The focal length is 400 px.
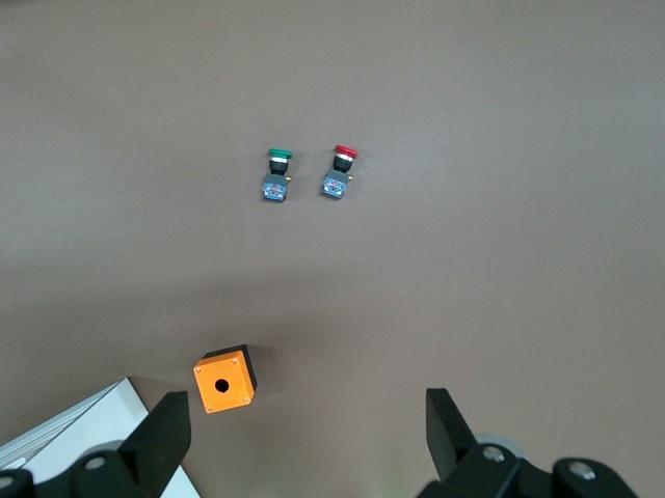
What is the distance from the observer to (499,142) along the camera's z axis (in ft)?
2.111

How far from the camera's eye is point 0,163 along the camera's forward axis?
64.6 cm

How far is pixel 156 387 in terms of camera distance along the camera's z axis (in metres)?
0.684

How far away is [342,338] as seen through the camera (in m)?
0.677

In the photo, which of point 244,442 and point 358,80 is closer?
point 358,80

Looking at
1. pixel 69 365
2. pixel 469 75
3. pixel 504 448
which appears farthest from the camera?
pixel 69 365

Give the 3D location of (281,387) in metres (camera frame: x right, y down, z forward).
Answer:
(-0.092, 0.234, 0.686)

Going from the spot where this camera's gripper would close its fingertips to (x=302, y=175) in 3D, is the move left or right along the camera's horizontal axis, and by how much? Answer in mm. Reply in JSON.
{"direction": "left", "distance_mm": 41}

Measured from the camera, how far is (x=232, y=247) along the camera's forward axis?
0.661m

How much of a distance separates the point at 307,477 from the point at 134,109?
0.685 m

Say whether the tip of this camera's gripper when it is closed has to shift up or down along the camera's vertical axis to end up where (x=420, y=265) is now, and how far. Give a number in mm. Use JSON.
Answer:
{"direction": "up", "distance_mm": 36}

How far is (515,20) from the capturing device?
2.044ft

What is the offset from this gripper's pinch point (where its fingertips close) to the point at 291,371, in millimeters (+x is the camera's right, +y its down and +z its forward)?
(-63, 147, 519)

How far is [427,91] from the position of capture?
0.635 meters

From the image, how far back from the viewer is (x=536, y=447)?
2.286 feet

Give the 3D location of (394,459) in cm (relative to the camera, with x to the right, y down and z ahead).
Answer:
(10.4, 36.5, 69.9)

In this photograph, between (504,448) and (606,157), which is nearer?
(504,448)

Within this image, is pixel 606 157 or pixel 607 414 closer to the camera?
pixel 606 157

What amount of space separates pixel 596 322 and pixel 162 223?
744mm

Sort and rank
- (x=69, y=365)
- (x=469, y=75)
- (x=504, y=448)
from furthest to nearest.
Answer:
1. (x=69, y=365)
2. (x=469, y=75)
3. (x=504, y=448)

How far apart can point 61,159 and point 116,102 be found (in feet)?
0.427

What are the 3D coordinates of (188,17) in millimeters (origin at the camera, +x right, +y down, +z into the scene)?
(-229, -365, 622)

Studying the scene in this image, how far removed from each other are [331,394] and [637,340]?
1.732ft

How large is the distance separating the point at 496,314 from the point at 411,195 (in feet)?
0.808

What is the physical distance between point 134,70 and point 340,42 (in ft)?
1.076

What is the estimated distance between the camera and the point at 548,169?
648 mm

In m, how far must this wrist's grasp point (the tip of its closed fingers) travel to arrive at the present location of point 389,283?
0.513
